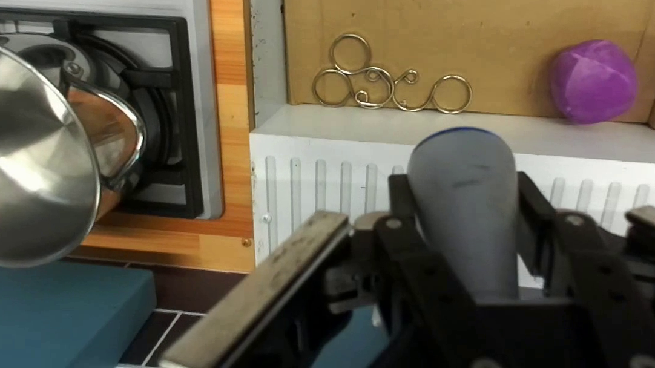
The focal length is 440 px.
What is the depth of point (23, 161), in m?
0.279
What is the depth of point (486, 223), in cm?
13.4
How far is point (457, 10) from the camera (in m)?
0.371
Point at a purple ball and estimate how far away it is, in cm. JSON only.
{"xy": [593, 69], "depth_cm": 33.3}
